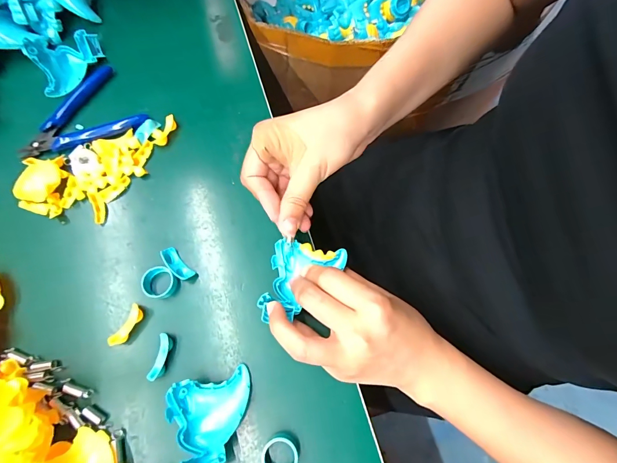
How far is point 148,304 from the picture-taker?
0.277 metres

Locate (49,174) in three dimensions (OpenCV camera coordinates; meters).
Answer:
(-0.239, -0.053, 0.306)

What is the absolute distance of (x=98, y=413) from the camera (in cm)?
24.9

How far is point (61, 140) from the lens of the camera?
12.52 inches

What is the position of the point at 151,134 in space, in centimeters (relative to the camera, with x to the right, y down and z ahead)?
(-15.2, -9.4, 32.3)

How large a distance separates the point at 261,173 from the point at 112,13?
30.2 centimetres

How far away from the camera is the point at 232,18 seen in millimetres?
388

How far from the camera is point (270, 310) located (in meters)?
0.238

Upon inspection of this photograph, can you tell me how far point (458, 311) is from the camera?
0.314 metres

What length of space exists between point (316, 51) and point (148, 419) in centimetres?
42.3

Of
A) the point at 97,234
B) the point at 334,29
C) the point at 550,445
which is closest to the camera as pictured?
the point at 550,445

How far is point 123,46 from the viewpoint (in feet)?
1.210

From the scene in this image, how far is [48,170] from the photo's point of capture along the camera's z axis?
0.308 metres

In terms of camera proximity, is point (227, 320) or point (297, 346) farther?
point (227, 320)

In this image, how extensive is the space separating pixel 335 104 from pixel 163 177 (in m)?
0.173

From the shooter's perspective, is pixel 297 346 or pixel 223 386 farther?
pixel 223 386

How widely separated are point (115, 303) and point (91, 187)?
11.0cm

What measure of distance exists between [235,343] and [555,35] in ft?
0.978

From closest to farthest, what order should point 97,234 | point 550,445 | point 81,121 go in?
point 550,445 → point 97,234 → point 81,121

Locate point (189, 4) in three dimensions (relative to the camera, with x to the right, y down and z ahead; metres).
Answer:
(-0.146, -0.279, 0.409)

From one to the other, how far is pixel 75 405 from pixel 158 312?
85 mm

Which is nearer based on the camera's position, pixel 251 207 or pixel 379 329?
pixel 379 329

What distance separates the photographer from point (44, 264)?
0.294 m
